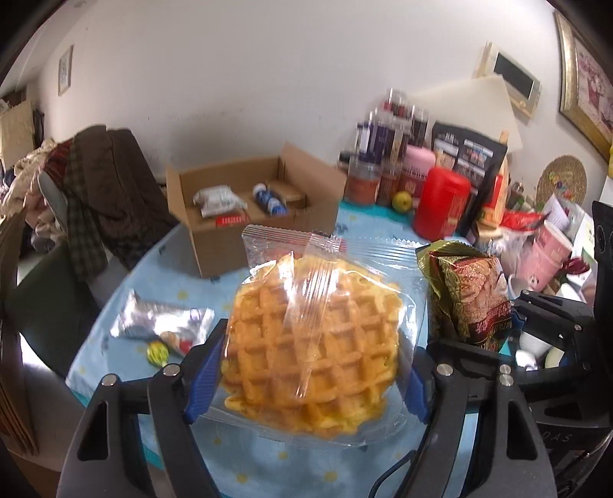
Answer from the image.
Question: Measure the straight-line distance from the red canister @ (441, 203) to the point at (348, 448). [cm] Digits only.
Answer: 44.5

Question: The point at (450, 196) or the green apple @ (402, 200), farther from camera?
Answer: green apple @ (402, 200)

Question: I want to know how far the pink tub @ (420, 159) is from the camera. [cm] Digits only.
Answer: 49.9

